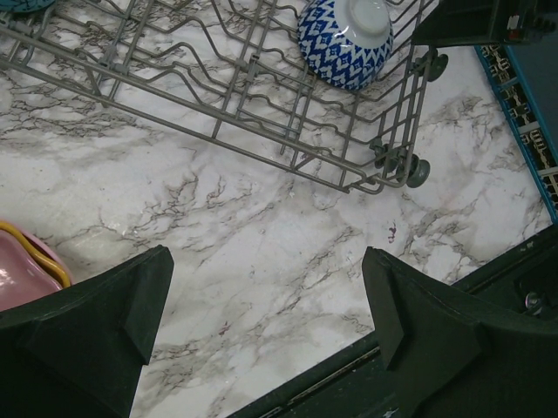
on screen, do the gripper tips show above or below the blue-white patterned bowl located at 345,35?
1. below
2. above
1.
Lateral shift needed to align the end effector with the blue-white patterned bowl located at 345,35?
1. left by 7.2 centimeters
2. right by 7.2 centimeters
2.
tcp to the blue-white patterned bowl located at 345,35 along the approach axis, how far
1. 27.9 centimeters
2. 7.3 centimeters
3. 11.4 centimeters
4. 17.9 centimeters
1.
